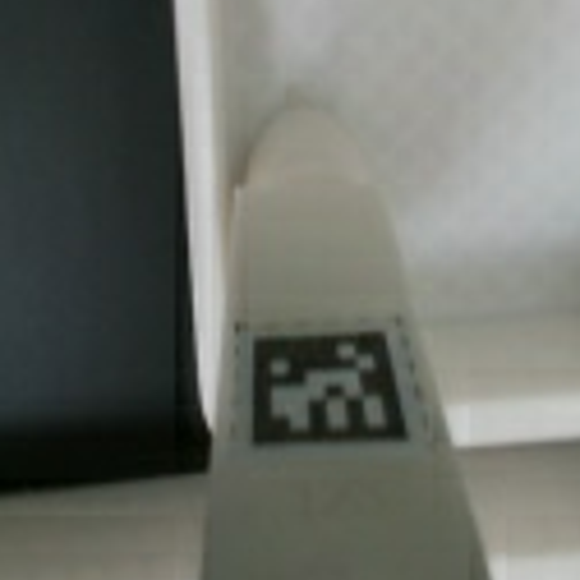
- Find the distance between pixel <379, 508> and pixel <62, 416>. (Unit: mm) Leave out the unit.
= 136
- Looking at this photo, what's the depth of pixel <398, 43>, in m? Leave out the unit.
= 0.172
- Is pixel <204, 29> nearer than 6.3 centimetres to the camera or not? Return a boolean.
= False
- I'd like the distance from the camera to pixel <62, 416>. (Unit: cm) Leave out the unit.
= 19.7
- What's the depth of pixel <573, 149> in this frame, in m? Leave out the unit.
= 0.178
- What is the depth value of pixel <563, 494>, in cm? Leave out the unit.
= 18.3
